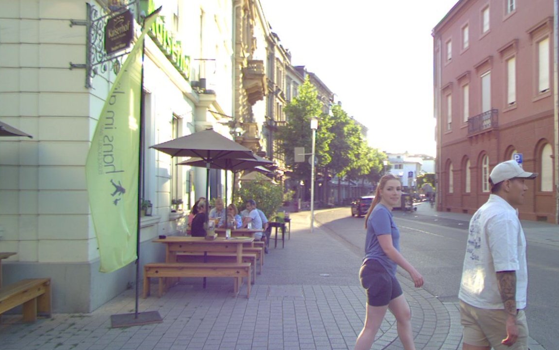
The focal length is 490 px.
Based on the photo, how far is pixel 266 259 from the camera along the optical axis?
11158 mm

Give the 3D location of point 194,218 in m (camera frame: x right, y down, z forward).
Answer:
(-1.61, 0.81, 9.45)

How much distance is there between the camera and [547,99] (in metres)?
22.4

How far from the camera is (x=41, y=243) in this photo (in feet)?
20.8

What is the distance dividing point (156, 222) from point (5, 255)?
4.01 m

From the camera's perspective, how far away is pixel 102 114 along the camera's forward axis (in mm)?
5250

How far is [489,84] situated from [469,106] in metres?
3.47

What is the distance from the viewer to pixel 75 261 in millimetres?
6313

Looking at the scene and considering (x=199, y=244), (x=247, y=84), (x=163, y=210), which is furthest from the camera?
(x=247, y=84)

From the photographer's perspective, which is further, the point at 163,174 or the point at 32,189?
the point at 163,174

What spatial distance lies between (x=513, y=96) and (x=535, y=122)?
3068mm

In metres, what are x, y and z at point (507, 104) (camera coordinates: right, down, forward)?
(12.90, -3.82, 26.52)

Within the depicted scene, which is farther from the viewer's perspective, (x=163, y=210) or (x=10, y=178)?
(x=163, y=210)

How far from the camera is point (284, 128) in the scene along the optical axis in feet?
141

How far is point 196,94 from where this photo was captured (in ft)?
44.6

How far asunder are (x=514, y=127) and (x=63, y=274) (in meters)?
25.2

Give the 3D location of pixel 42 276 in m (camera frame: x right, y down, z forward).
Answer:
(-2.93, 1.22, 6.28)

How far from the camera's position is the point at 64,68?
6.41 metres

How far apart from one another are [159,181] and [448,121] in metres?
31.0

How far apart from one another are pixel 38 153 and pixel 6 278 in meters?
1.54

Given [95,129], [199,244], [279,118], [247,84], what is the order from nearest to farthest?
1. [95,129]
2. [199,244]
3. [247,84]
4. [279,118]

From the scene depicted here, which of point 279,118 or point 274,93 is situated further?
point 279,118

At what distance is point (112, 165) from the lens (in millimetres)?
5524
